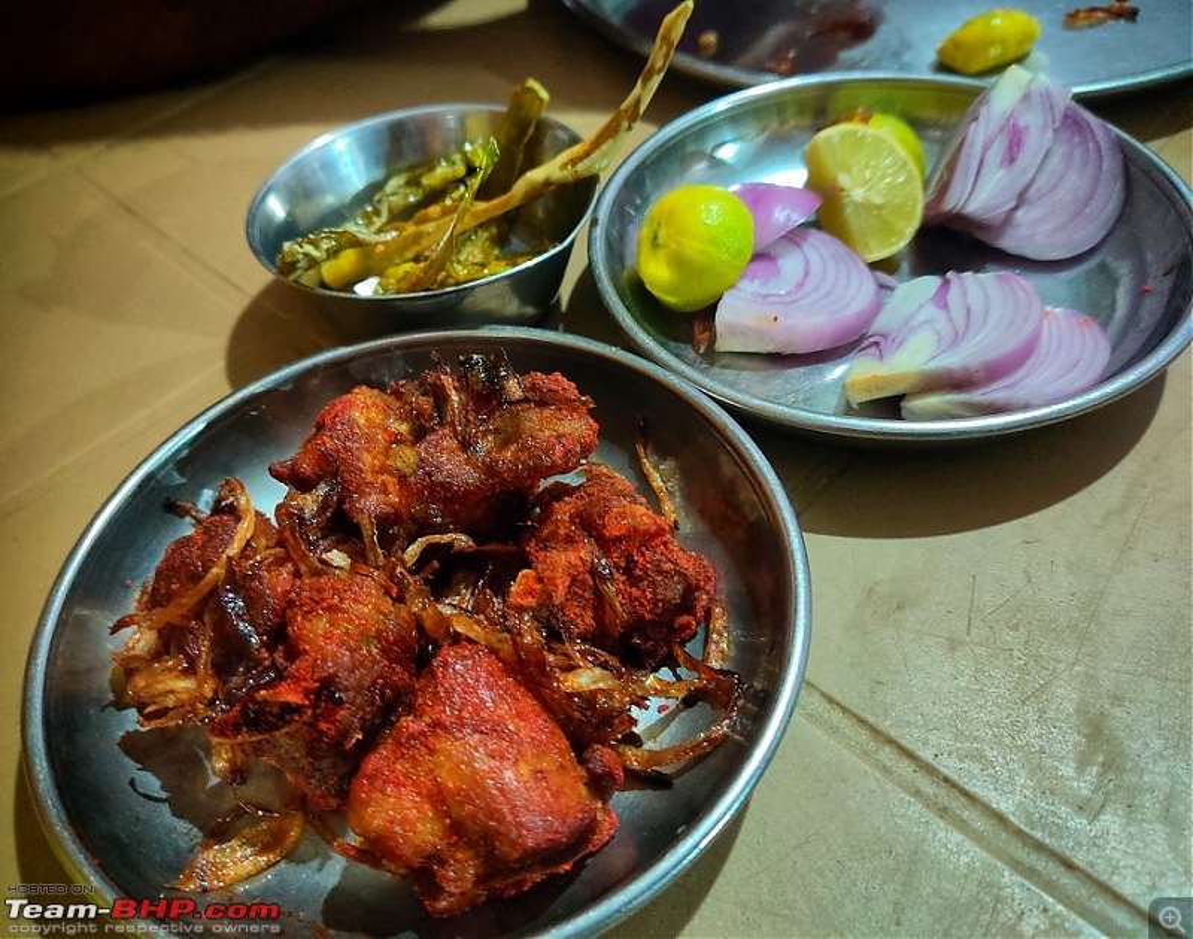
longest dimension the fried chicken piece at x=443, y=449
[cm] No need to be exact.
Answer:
7 cm
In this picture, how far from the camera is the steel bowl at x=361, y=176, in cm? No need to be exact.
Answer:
39 cm
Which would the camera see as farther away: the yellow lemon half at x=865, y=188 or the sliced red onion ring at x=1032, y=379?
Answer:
the yellow lemon half
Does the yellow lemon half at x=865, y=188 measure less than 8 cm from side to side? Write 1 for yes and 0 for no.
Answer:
1
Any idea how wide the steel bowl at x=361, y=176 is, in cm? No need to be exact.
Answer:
10 cm
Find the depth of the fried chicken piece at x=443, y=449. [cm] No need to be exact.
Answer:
27 cm
